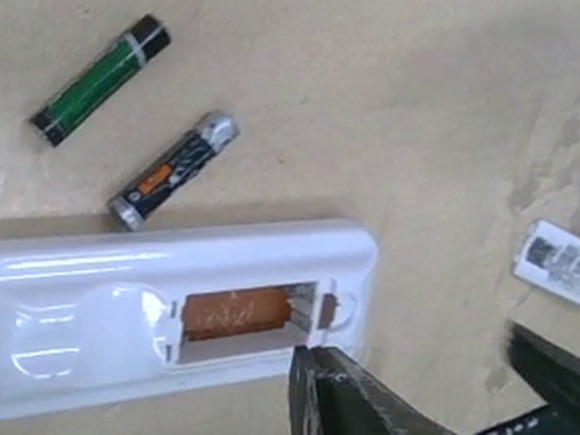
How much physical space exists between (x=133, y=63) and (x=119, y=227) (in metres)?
0.049

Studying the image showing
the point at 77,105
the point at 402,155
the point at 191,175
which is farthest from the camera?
the point at 402,155

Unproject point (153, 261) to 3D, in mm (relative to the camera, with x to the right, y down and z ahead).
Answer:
(-38, 12, 232)

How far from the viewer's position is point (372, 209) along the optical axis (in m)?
0.297

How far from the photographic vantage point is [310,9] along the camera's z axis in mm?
257

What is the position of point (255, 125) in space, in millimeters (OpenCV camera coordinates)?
(-11, -28, 259)

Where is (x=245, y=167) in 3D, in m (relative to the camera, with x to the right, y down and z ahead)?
(-0.014, -0.015, 0.262)

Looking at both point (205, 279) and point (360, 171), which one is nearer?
point (205, 279)

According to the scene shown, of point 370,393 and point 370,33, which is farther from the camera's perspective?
point 370,33

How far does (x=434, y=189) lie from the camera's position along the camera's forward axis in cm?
31.0

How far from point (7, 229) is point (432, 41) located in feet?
0.493

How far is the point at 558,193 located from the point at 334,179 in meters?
0.112

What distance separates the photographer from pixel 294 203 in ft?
0.909

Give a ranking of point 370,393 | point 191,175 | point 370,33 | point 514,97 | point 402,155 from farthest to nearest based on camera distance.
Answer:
point 514,97 > point 402,155 > point 370,33 > point 191,175 > point 370,393

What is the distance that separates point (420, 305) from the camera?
327 millimetres

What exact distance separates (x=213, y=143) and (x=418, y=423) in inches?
5.74

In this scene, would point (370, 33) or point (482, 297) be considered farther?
point (482, 297)

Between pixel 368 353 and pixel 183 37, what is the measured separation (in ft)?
0.463

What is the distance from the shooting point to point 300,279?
261 mm

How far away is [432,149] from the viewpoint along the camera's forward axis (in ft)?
0.998

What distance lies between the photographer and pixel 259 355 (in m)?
0.262

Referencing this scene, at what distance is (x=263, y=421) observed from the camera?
0.984ft

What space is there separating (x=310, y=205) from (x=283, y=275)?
1.26 inches
